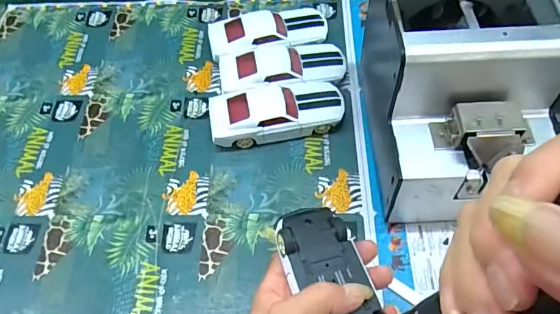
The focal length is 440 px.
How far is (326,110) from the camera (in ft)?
1.403

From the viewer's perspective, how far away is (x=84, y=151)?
438mm

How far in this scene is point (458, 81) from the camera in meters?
0.333

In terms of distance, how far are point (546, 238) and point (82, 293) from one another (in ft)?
1.161

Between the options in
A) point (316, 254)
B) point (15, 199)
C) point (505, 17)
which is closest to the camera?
point (316, 254)

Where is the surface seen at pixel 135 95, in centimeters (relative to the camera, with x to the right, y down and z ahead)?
(-15.6, -6.6, 47.5)

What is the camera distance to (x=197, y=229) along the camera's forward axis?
38.9 centimetres

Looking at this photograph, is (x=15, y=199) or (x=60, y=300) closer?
(x=60, y=300)

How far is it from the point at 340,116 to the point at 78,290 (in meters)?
0.276

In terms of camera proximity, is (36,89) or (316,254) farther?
(36,89)

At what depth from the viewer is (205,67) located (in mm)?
494

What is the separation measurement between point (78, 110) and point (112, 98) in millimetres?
37

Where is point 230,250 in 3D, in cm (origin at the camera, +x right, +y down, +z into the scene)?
(-4.2, 8.0, 37.6)

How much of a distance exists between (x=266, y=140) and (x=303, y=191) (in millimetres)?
63

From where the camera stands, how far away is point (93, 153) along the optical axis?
436mm

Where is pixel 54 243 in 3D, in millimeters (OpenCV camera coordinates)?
(-198, 76, 387)

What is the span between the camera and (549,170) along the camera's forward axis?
5.28 inches

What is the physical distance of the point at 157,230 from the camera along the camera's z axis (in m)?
0.389

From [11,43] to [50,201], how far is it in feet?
0.792

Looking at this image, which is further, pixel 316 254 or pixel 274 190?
pixel 274 190

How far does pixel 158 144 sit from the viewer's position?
1.442 ft

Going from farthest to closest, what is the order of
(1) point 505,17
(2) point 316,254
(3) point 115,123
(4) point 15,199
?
(3) point 115,123
(4) point 15,199
(1) point 505,17
(2) point 316,254

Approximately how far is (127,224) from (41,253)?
0.249 ft
